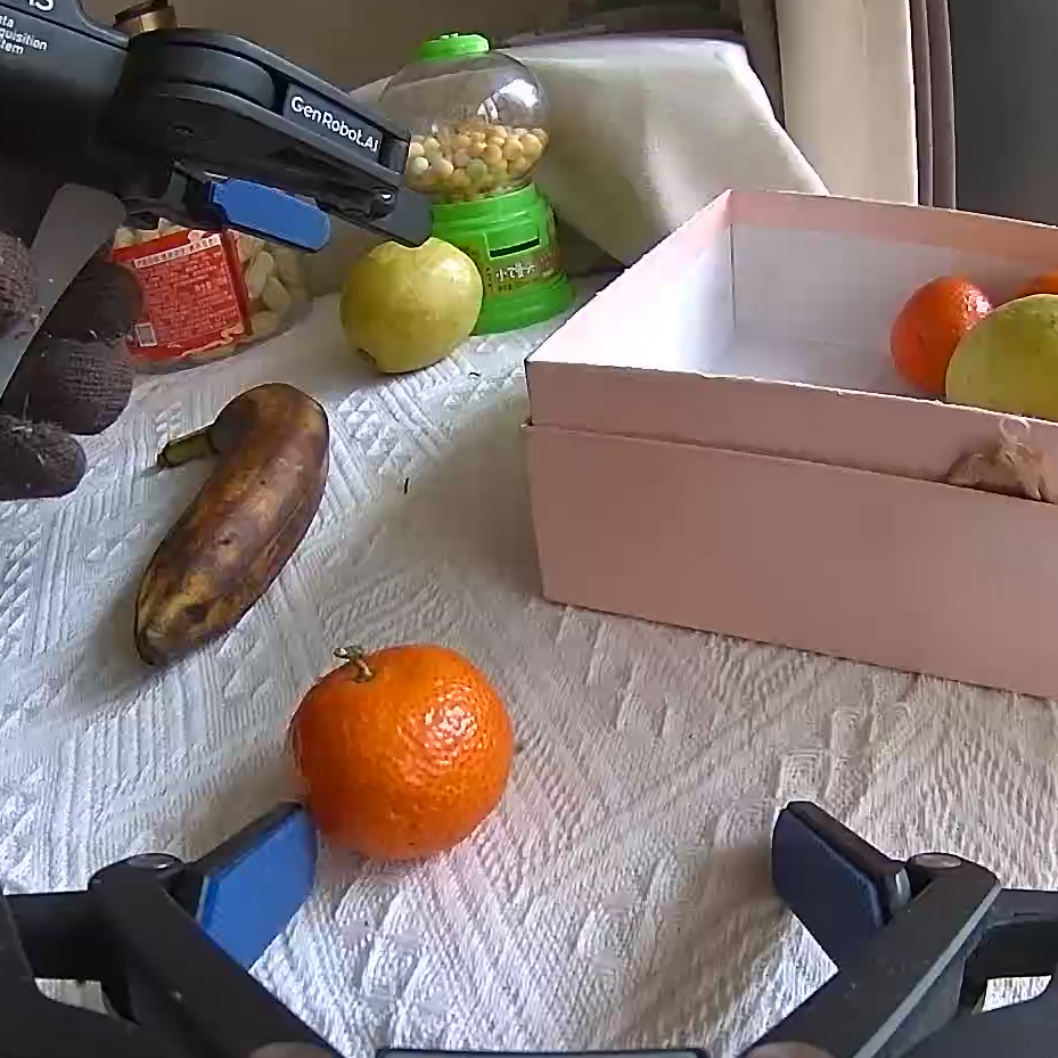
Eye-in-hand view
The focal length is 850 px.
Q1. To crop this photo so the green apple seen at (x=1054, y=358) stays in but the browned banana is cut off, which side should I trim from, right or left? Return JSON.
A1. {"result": "left"}

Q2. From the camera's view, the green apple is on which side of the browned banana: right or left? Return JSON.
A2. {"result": "right"}

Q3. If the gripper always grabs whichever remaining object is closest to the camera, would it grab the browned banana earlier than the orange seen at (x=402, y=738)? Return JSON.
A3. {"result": "no"}

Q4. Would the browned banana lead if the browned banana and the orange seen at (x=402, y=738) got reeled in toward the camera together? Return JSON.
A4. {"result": "no"}

